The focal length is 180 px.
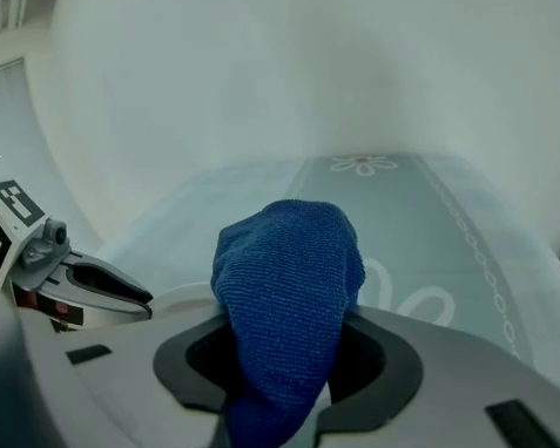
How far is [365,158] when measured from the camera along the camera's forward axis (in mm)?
378

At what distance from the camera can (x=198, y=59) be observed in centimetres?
37.1

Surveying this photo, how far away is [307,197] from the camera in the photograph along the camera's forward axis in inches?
11.83

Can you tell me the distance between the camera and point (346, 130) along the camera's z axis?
1.261 feet

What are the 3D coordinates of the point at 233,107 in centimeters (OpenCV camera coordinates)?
(-14.0, -33.7, 44.6)

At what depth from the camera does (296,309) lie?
72mm

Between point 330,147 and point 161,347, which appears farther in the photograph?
point 330,147

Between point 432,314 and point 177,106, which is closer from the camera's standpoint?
point 432,314

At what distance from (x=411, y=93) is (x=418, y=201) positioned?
10.55 inches

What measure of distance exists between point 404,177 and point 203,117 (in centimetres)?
58.9

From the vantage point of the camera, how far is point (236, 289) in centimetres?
7.7

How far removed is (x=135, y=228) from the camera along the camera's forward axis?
1.209 feet

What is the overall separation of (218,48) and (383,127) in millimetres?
483

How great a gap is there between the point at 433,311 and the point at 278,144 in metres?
0.49

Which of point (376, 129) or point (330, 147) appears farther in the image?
point (330, 147)

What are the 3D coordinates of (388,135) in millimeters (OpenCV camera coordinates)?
(259, -209, 352)

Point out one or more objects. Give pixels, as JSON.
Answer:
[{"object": "cloth", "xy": [288, 272]}]

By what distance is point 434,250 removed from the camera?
6.01 inches
